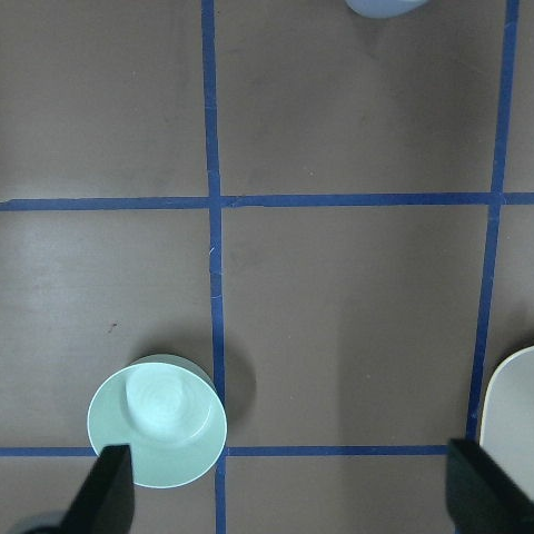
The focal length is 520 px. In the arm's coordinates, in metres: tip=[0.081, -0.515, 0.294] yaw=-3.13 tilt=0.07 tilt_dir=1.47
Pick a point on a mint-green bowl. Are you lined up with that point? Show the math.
Mint-green bowl: pixel (157, 423)
Where the gripper would land: (266, 274)
Gap right in the picture ≈ -0.108 m
Gap up in the picture ≈ -0.145 m
Picture right, in the arm's axes = (cos(yaw), sin(yaw)) = (cos(-3.13), sin(-3.13)) = (-1.000, -0.012)
Picture up, in the arm's axes = (-sin(yaw), cos(yaw)) = (0.012, -1.000)
Move = gap right * picture right + gap up * picture up = -0.108 * (-1.000, -0.012) + (-0.145) * (0.012, -1.000) = (0.106, 0.146) m
Goal = tip + move = (0.081, -0.515) + (0.106, 0.146) = (0.187, -0.369) m
Length of the move = sqrt(0.106^2 + 0.146^2) = 0.180 m
Lined up (within 0.02 m)? 0.180 >= 0.02, so no
